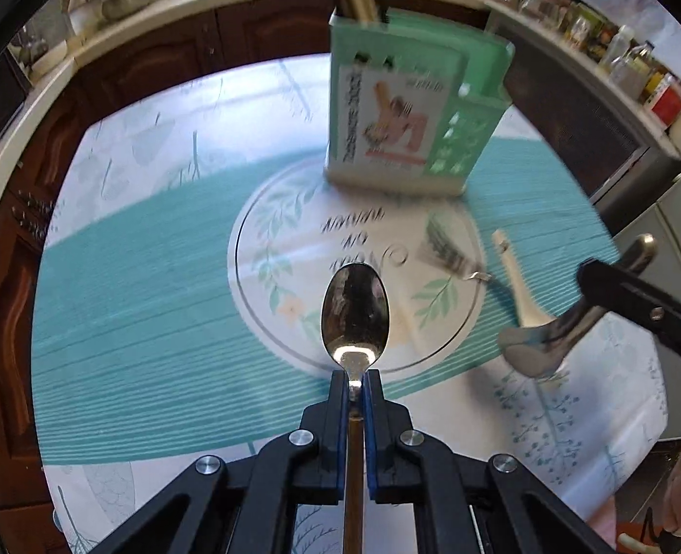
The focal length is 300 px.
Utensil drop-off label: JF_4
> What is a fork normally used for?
It is used for picking up and eating food.
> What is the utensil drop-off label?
JF_4
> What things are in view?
Spoons, a fork, a green holder, a table, jars
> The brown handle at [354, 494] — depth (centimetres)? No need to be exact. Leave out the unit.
9
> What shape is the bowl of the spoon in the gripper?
Oval
